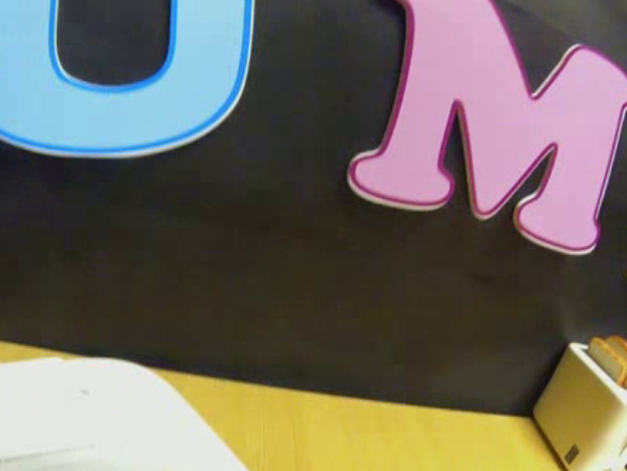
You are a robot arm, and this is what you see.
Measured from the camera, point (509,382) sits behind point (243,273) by 12.3 cm.
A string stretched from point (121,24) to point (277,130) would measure 17.8 cm.
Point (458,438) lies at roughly 58.9 cm from the camera.
